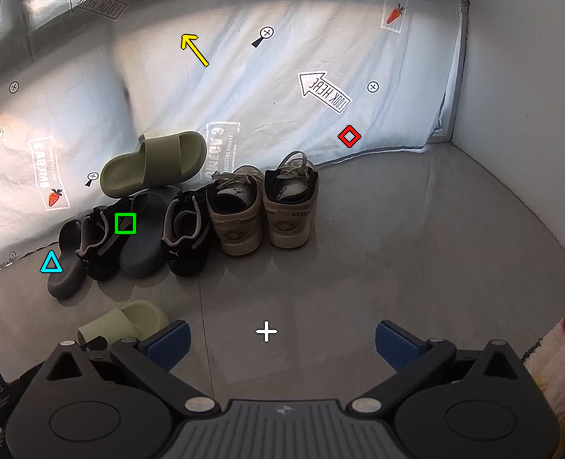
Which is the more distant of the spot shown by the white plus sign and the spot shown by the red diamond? I'd go with the spot shown by the red diamond.
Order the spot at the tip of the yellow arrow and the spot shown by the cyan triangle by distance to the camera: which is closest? The spot at the tip of the yellow arrow is nearer.
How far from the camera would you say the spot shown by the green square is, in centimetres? Estimated at 51.1 cm.
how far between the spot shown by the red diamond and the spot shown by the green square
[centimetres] It's about 54.1 cm.
